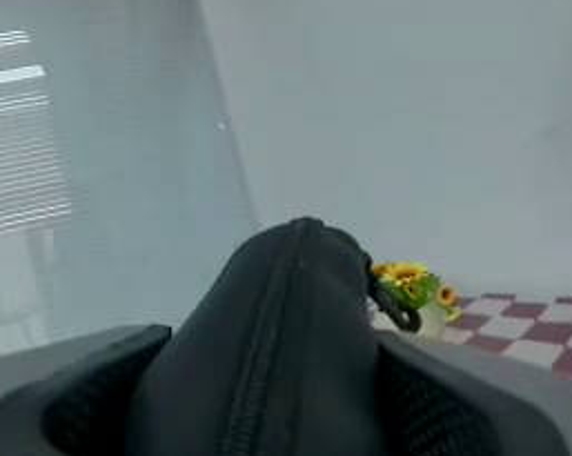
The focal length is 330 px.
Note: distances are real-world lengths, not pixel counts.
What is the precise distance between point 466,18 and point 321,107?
1.919 ft

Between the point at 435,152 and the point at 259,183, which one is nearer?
the point at 435,152

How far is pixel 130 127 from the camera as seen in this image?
106.8cm

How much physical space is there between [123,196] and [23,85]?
54.6cm

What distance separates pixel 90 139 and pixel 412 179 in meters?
1.029

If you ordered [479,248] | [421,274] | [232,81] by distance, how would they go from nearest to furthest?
[421,274]
[479,248]
[232,81]

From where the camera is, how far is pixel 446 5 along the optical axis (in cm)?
60.0

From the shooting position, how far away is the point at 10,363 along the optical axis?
0.069 metres

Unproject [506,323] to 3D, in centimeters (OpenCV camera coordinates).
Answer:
(41.2, 19.2, 58.1)

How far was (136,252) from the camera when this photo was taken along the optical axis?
3.495 feet

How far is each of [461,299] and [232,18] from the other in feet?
4.326

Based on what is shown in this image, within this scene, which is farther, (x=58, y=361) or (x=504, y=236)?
(x=504, y=236)

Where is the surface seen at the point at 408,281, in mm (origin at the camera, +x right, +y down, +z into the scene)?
(227, 103, 618)

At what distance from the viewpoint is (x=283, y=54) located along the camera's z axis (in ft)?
3.943

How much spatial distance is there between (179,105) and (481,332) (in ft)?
3.748

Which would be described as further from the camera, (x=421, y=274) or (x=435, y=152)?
(x=435, y=152)

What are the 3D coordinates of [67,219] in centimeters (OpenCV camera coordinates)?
(-70.3, -0.8, 97.4)

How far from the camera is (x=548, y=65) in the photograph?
47.6cm

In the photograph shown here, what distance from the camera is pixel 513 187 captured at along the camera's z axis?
623 mm

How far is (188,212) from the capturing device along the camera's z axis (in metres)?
1.143

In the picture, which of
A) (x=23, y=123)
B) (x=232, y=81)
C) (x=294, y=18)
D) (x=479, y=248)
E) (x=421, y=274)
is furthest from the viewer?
(x=232, y=81)

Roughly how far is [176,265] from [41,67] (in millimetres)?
863

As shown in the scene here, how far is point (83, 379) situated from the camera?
0.071m
